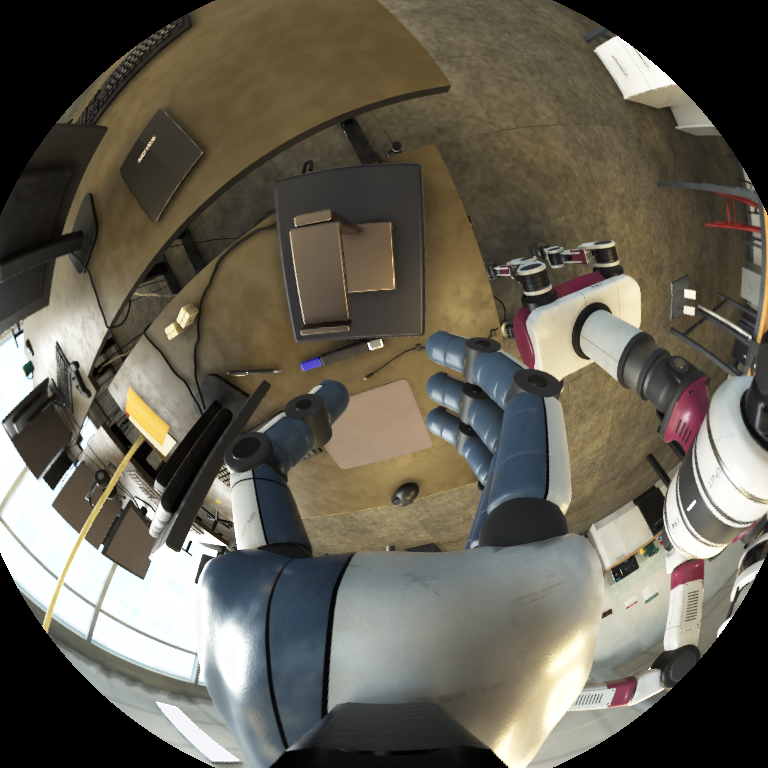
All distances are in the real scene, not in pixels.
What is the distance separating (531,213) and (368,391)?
1157mm

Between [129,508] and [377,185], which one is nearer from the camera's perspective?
[377,185]

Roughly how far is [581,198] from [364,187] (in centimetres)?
135.2

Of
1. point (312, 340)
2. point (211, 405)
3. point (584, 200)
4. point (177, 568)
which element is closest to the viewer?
point (312, 340)

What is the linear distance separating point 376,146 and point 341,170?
879mm

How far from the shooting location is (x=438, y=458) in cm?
61.4

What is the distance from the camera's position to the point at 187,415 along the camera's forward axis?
56.4cm

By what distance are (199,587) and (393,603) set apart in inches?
1.65

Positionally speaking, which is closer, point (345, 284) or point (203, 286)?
point (345, 284)

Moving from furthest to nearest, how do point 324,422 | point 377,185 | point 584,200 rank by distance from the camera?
point 584,200, point 377,185, point 324,422

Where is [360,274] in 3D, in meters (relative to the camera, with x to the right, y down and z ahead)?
(-0.033, -0.153, 0.330)

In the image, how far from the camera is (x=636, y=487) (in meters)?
2.309

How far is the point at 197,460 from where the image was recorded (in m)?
0.276

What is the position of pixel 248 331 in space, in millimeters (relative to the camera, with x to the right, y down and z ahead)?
(-266, -103, 441)

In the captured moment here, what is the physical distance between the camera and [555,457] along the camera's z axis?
4.6 centimetres

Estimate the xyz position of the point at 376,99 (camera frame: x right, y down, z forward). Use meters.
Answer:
(-0.010, -0.383, 0.183)

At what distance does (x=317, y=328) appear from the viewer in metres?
0.150

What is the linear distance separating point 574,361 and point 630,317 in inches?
11.92

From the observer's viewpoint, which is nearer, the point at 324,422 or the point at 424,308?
the point at 324,422

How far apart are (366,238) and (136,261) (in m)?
0.461

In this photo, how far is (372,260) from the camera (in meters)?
0.319

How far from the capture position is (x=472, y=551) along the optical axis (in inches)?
1.36

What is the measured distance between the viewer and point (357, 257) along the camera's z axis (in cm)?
31.7
